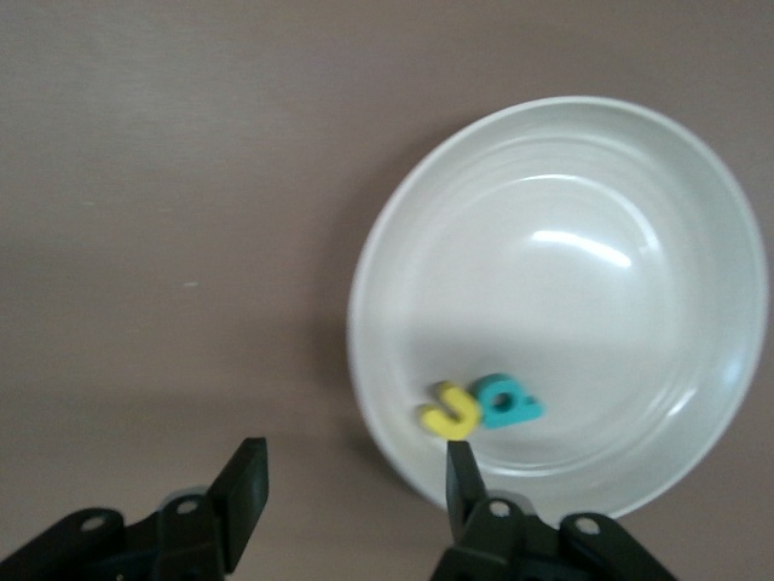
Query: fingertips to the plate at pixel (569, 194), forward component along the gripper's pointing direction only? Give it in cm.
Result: 6.9 cm
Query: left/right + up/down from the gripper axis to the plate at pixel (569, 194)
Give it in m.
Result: right 0.096 m, then up 0.099 m
